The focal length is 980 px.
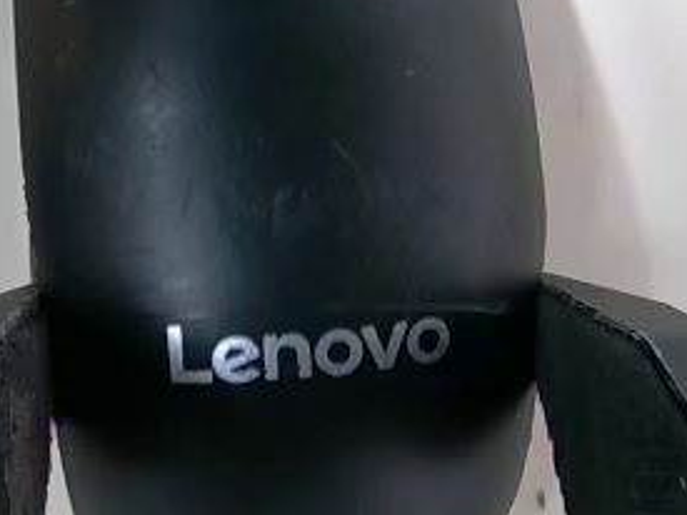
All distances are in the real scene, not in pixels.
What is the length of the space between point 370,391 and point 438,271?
1.3cm

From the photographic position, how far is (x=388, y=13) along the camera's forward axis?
97 mm

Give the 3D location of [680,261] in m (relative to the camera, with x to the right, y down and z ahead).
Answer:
(0.044, 0.001, 0.138)

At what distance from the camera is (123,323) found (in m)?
0.088

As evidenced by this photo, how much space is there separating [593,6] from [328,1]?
0.207ft

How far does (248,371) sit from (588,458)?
0.030 m

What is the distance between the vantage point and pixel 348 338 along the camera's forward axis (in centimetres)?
8.8

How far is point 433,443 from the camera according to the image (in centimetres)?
9.2

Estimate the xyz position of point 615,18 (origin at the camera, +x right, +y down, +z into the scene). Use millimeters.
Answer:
(38, -34, 145)

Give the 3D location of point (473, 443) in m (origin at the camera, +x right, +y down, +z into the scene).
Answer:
(0.012, 0.017, 0.095)

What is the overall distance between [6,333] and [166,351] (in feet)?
0.047

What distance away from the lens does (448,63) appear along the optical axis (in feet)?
0.325

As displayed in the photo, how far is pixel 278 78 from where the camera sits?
91 mm

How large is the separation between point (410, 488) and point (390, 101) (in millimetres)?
36

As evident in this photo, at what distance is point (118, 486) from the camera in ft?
0.300

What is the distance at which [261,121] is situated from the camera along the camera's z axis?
9.0 cm

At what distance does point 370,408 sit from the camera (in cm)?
8.8
